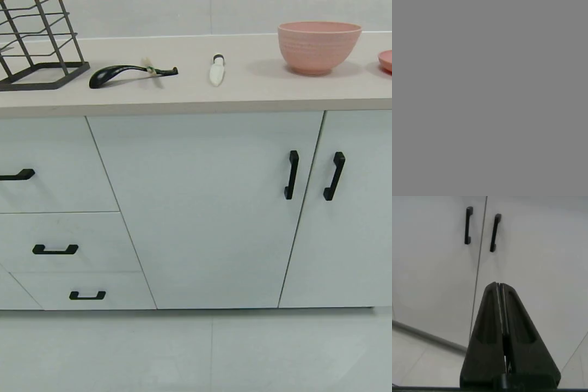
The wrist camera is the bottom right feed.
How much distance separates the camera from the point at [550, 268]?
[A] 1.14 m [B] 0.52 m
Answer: B
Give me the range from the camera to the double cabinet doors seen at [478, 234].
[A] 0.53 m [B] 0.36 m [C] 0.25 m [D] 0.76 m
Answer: A
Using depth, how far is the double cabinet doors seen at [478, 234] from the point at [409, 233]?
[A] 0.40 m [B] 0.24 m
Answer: B
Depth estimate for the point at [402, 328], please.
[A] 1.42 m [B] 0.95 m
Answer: B
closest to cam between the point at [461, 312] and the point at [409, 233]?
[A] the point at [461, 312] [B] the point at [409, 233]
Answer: B
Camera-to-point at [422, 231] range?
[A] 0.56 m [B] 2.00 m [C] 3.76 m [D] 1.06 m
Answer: A
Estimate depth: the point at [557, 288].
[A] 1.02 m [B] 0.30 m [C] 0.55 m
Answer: C
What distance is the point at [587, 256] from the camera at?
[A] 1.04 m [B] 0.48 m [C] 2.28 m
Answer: B
